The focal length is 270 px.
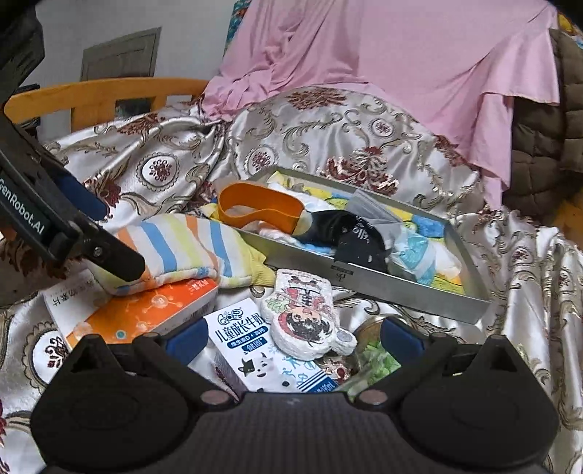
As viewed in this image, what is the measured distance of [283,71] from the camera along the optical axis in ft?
2.756

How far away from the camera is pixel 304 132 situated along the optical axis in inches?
20.92

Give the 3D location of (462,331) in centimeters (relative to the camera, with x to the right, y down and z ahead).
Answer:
(18.4, 8.4, 24.7)

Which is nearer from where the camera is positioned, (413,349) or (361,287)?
(413,349)

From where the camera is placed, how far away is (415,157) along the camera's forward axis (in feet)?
1.661

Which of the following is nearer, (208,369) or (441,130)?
(208,369)

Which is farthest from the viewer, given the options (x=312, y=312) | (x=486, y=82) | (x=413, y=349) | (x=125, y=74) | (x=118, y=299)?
(x=125, y=74)

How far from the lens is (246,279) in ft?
0.798

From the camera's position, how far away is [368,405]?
0.176ft

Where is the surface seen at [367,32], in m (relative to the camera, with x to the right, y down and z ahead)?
(0.265, -0.804, 0.710)

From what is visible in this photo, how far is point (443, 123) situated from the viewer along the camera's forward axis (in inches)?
30.02

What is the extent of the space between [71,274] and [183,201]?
0.643ft

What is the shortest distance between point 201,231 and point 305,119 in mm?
430

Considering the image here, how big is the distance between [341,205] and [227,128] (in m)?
0.312

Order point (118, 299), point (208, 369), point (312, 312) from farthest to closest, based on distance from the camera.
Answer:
point (312, 312)
point (208, 369)
point (118, 299)

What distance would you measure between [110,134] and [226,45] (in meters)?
0.989

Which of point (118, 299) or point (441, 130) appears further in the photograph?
point (441, 130)

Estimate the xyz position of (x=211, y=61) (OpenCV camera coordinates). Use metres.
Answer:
(-0.398, -0.925, 1.010)

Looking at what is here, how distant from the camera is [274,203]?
298 millimetres

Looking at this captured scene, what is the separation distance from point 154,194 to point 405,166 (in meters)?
0.468

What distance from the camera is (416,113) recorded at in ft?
2.564

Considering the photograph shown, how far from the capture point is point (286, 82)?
0.859 meters

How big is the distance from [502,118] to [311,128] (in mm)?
526
